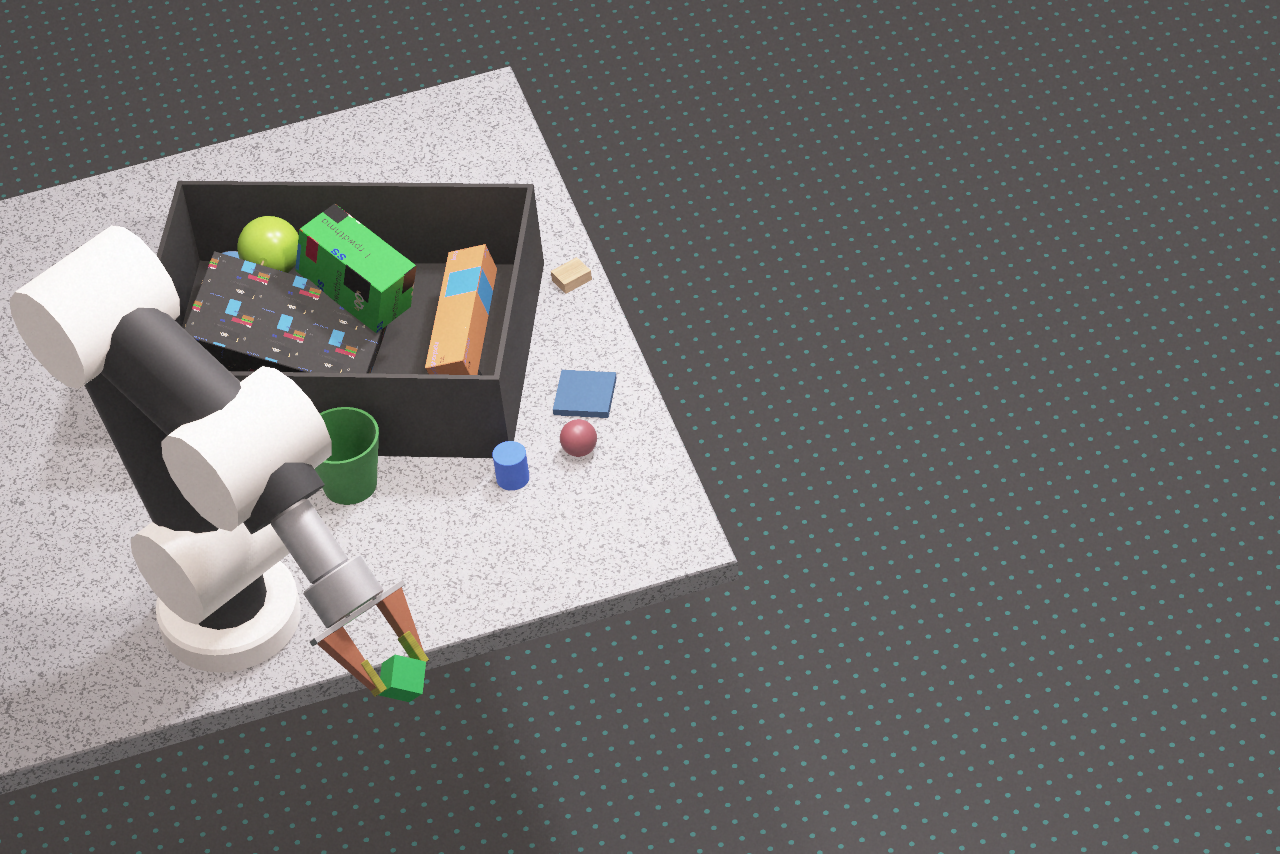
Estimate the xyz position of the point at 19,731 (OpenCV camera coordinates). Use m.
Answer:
(-0.620, 0.304, 3.356)

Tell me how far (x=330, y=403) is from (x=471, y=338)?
0.559 feet

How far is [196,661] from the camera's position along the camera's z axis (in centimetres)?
337.9

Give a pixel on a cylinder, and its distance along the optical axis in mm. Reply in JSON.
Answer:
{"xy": [511, 465], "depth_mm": 3503}

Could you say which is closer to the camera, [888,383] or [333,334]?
[333,334]

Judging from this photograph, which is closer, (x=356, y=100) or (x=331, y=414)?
(x=331, y=414)

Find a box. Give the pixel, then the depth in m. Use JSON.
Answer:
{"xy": [355, 268], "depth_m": 3.573}

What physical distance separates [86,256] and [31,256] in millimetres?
681

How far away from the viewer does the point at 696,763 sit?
4.18m

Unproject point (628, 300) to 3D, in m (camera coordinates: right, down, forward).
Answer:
(-0.016, -0.180, 4.767)

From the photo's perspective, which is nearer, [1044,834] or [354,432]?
[354,432]

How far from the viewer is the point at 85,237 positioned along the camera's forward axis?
3.86 metres

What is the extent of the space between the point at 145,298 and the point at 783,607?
1385 mm

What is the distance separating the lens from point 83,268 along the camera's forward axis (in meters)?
3.17

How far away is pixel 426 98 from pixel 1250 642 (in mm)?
1250

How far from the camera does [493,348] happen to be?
367.5 centimetres

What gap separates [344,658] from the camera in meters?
3.17

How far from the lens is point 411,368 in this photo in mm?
3664

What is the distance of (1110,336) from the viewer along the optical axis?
464.3cm
